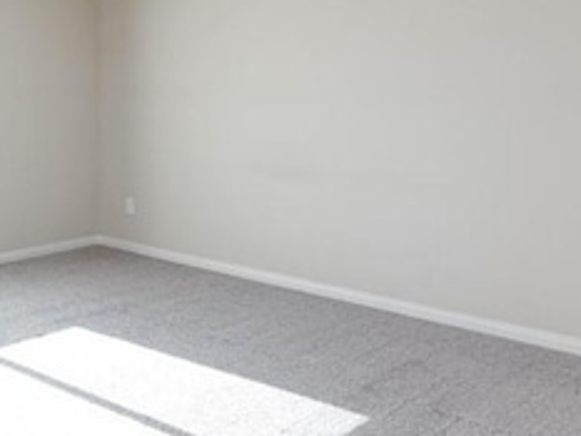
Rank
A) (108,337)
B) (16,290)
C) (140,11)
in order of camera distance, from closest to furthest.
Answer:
(108,337) → (16,290) → (140,11)

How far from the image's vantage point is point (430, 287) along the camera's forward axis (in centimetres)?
481

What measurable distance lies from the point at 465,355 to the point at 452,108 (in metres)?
1.32

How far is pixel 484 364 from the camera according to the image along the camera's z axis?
13.5ft

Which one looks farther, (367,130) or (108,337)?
(367,130)

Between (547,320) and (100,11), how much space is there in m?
3.82

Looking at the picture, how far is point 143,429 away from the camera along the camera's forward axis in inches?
121

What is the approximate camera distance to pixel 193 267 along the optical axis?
5673 millimetres

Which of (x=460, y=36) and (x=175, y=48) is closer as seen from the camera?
(x=460, y=36)

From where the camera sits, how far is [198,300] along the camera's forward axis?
487 centimetres

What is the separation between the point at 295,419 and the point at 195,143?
9.19 feet

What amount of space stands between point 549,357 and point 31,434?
8.47 feet

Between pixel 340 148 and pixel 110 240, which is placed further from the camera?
pixel 110 240

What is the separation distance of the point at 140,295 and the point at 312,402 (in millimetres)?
1766

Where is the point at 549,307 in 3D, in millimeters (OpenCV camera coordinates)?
(1257, 417, 4458)

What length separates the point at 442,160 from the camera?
466 centimetres

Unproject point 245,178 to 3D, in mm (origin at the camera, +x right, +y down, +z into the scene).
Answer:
(-327, -283, 5434)

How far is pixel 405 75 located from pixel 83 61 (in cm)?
263

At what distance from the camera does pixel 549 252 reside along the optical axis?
441 cm

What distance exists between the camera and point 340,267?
16.7ft

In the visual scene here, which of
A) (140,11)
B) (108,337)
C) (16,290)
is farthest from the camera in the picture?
(140,11)

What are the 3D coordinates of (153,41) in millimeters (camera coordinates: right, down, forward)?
(-1038, -1347, 5719)

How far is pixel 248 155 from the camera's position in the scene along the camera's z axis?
540cm
